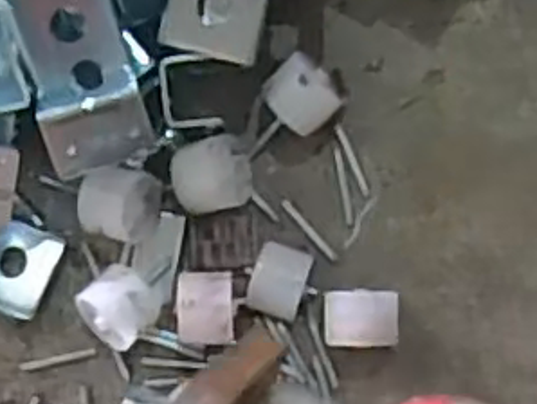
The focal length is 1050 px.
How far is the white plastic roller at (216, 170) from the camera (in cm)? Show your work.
Opposite edges: (169, 174), (252, 175)
Actual span ≈ 4.0 cm
Span in the image = √((252 - 169)² + (175 - 174)²) = 83 px
Depth = focal length × actual span / span in the image = 1050 × 4.0 / 83 = 50.6 cm
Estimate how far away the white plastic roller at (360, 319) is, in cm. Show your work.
Opposite edges: (322, 319), (399, 319)
Actual span ≈ 3.6 cm
Span in the image = 399 - 322 = 77 px
Depth = focal length × actual span / span in the image = 1050 × 3.6 / 77 = 49.1 cm
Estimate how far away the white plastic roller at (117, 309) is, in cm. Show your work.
Opposite edges: (91, 281), (144, 334)
Actual span ≈ 3.6 cm
Span in the image = √((144 - 91)² + (334 - 281)²) = 75 px
Depth = focal length × actual span / span in the image = 1050 × 3.6 / 75 = 50.4 cm
